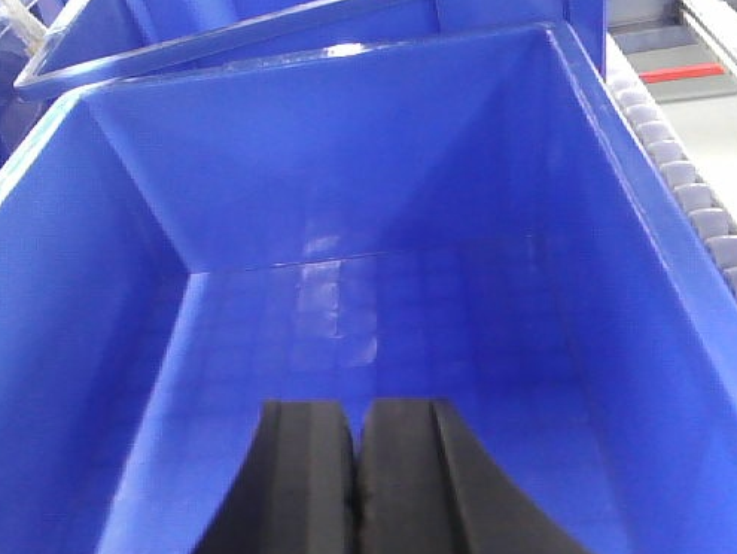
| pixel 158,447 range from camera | 0.482 m |
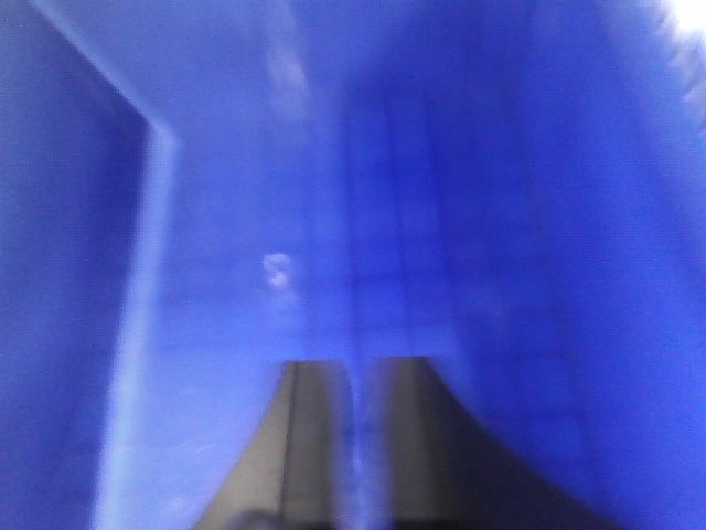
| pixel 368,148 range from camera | 0.463 m |
